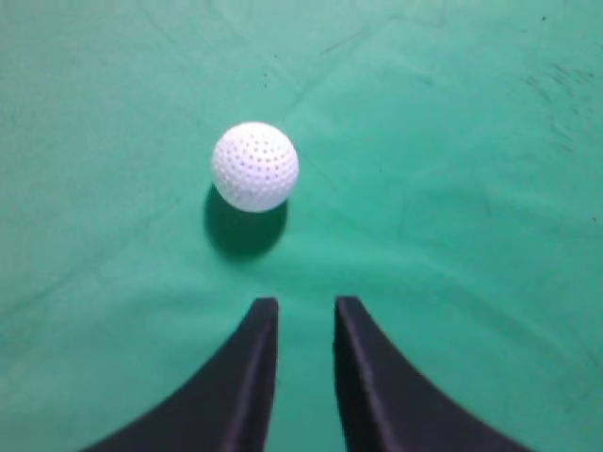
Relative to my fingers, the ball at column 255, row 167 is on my left.
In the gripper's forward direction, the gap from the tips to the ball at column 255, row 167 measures 8.7 centimetres.
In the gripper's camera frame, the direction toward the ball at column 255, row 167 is up.
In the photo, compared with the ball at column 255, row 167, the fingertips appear lower.
